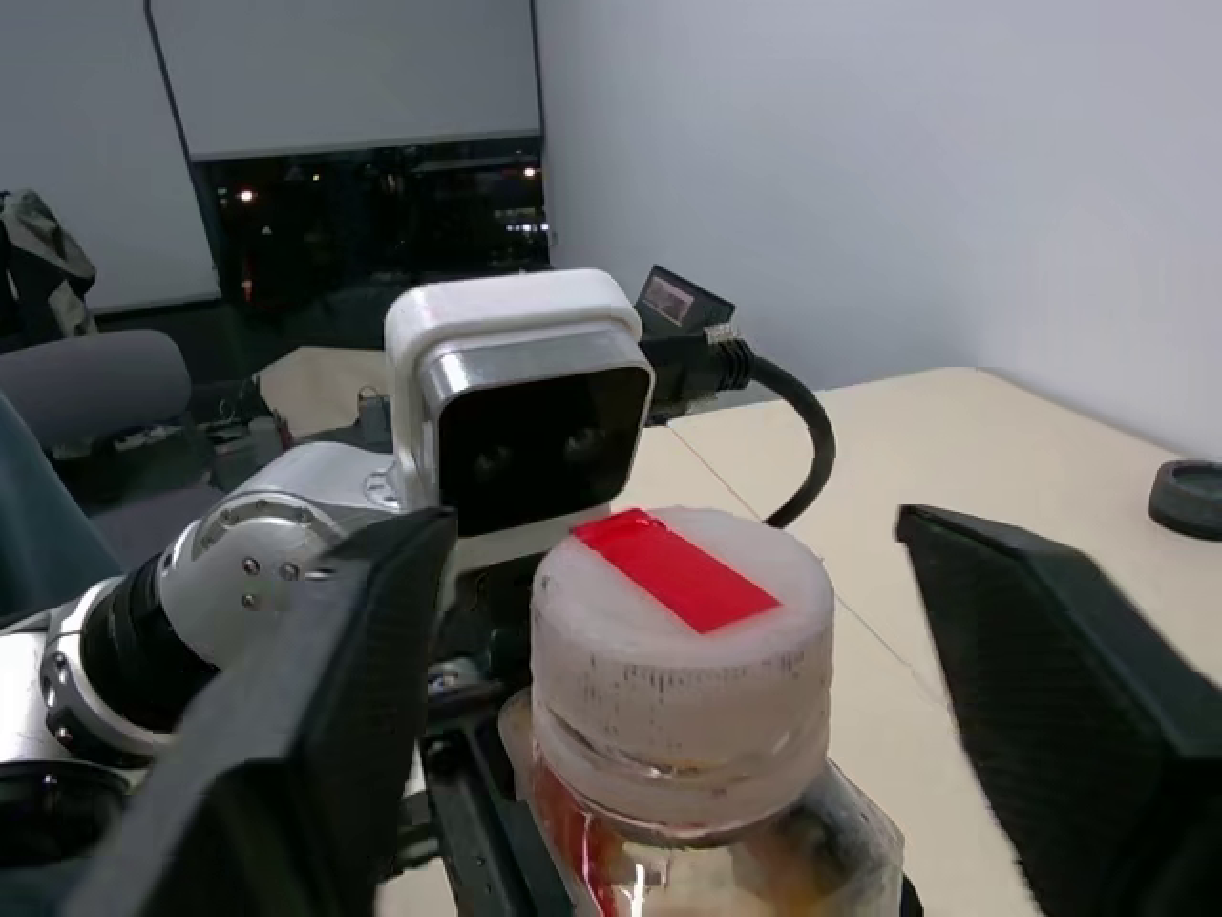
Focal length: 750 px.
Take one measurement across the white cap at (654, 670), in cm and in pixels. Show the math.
Real span ≈ 3.8 cm
Opposite edges: (534, 667), (832, 675)
Span in pixels = √((832 - 534)² + (675 - 667)²) = 298 px
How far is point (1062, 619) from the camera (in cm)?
6.9
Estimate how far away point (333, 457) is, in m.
0.25
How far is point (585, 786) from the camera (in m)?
0.09
